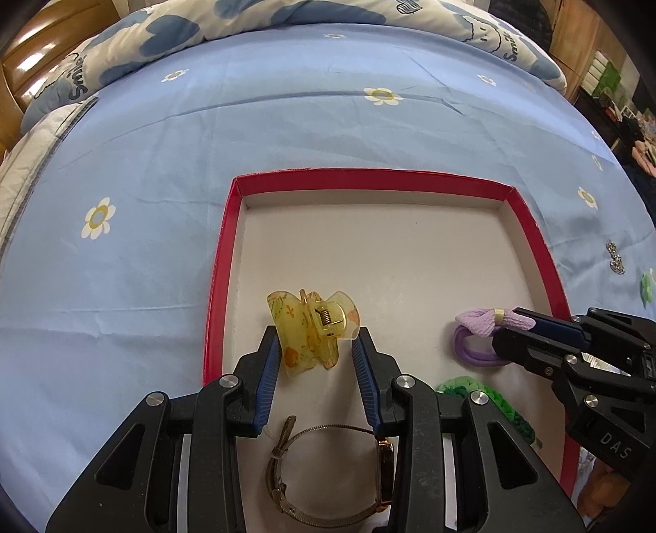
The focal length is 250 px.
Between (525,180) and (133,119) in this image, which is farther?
(133,119)

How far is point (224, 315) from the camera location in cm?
12.0

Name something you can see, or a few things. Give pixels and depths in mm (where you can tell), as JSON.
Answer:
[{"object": "purple hair tie", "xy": [480, 331]}, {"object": "watch", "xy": [329, 471], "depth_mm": 97}, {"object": "red tray", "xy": [223, 262], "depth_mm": 125}, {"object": "silver ornament", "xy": [614, 258]}, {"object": "blue sheet", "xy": [165, 163], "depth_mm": 186}, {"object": "green braided band", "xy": [504, 406]}]

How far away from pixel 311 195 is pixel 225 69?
1.021 feet

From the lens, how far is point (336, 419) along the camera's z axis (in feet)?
0.358

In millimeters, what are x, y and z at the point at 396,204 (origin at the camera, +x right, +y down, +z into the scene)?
(54, -44, 163)

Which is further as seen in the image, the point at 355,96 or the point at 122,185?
the point at 355,96

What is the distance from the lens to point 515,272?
14.3cm

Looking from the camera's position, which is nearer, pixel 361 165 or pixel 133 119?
pixel 361 165

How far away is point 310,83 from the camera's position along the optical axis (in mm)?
241

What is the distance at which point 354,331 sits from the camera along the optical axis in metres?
0.117

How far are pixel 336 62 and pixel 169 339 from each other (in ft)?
1.285

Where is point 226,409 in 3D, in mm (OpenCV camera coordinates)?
(-28, 44, 68)

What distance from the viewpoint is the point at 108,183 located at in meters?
0.181

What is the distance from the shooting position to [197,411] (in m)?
0.062

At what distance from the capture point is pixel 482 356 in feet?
0.376

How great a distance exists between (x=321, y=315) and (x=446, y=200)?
12.8 cm

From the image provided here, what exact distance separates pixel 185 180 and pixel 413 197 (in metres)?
0.176
